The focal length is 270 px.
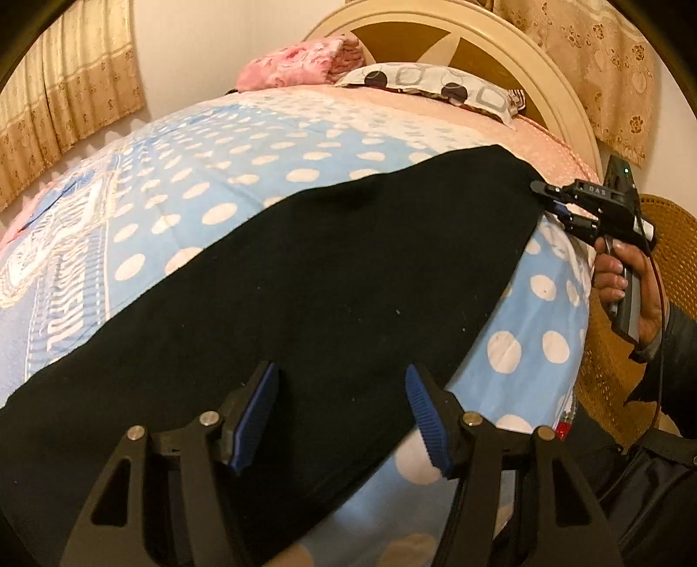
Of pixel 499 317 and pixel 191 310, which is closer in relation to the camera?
pixel 191 310

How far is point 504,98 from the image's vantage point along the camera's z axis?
494 mm

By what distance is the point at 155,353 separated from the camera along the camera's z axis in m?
0.115

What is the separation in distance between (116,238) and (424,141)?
39.7 cm

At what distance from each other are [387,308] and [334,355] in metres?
0.040

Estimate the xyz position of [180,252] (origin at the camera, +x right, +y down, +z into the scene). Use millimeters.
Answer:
(-120, -34, 172)

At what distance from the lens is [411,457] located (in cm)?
10.9

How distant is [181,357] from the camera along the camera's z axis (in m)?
0.117

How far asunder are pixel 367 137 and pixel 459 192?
0.177m

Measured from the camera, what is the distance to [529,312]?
16.6 cm

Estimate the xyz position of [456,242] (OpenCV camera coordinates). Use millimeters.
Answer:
(84, -40, 176)

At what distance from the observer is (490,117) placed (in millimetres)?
527

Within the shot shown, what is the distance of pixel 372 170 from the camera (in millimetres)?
240

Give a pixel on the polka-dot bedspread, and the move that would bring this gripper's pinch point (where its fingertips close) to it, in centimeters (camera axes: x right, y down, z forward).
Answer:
(217, 174), offset (-13.6, -17.2, 12.0)

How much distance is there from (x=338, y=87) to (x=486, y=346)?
95.2 cm

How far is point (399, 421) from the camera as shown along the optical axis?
0.378 feet

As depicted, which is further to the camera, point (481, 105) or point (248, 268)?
point (481, 105)

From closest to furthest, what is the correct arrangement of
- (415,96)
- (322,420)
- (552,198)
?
(322,420), (552,198), (415,96)
